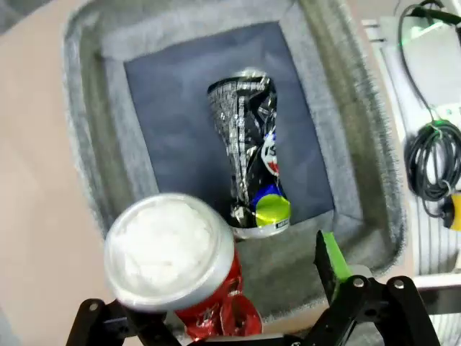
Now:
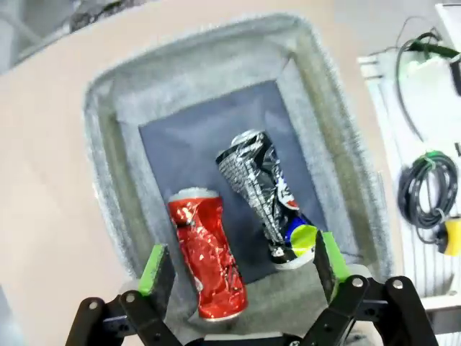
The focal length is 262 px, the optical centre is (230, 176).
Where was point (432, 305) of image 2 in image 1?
[437, 283]
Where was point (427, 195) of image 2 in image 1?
[433, 166]
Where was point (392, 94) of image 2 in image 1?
[397, 58]
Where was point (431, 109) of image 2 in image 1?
[439, 74]
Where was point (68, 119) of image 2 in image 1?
[49, 67]
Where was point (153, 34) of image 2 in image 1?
out of view
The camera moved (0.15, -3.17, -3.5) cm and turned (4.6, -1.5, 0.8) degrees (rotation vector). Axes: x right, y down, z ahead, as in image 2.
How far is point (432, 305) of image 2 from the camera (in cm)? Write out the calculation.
Same point in image 1: (437, 283)
Lens distortion: too large to triangulate
Estimated depth ~ 37.1 cm
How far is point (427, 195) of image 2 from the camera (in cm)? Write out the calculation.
Same point in image 1: (433, 166)
Lens distortion: too large to triangulate
Estimated depth ~ 40.7 cm
